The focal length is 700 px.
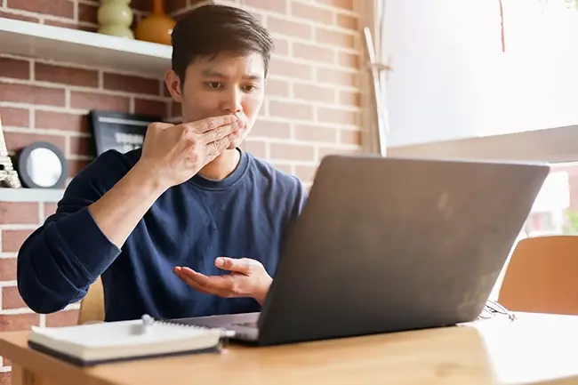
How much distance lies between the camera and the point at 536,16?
216 centimetres

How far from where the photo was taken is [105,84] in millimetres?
2342

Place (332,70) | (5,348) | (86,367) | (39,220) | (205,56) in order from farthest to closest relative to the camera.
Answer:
(332,70) > (39,220) > (205,56) > (5,348) > (86,367)

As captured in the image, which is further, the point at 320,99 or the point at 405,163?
the point at 320,99

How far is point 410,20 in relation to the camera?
2549 millimetres

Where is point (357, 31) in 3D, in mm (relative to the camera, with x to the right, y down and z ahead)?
(263, -615, 2670)

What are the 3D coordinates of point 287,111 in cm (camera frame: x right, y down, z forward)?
(0, -28, 245)

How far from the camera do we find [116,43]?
7.03ft

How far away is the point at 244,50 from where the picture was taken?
137 centimetres

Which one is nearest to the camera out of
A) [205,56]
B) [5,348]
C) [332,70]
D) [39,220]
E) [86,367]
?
[86,367]

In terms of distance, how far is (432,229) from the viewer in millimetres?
830

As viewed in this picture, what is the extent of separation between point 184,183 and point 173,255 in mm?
151

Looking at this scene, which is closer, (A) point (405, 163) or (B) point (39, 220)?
(A) point (405, 163)

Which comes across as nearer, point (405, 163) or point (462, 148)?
point (405, 163)

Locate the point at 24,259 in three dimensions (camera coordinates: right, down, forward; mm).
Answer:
(-436, 110, 1151)

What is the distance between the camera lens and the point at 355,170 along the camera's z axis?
2.40ft

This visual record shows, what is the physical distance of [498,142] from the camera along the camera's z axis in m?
2.23

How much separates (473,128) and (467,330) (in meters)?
1.53

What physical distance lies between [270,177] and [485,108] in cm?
107

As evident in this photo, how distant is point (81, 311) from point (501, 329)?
913 mm

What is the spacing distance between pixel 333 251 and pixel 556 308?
0.93m

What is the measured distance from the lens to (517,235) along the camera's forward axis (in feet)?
3.07

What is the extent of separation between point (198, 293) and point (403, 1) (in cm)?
162
